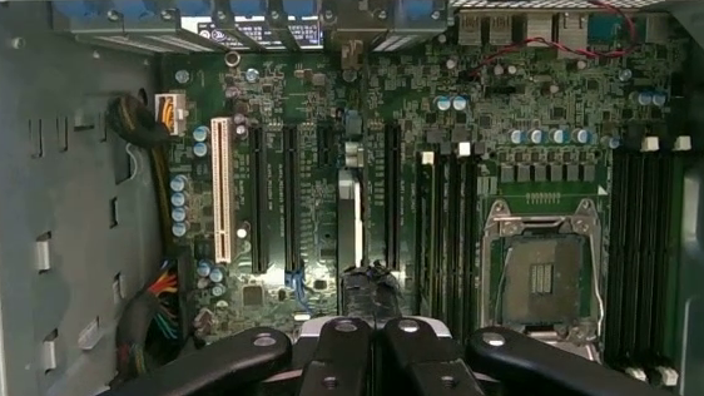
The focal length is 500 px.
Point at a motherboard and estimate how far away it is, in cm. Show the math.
Position in the image: (442, 166)
Endpoints: (172, 177), (615, 177)
Size in the image = 615 - 172 = 443 px
Real size ≈ 27.4 cm
Depth = focal length · real size / size in the image = 500 · 27.4 / 443 = 30.9 cm
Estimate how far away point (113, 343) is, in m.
0.236
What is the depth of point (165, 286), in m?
0.272
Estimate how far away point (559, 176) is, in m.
0.303
